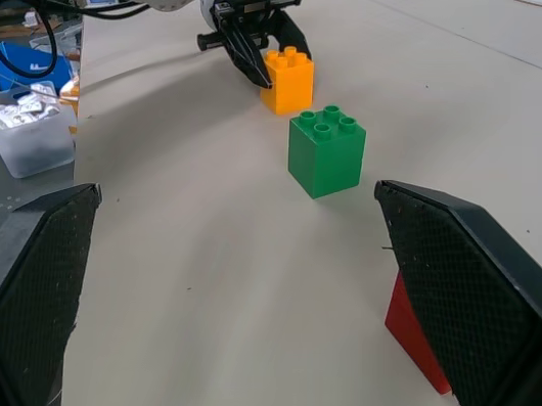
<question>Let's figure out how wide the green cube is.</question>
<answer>approx. 4.3cm</answer>
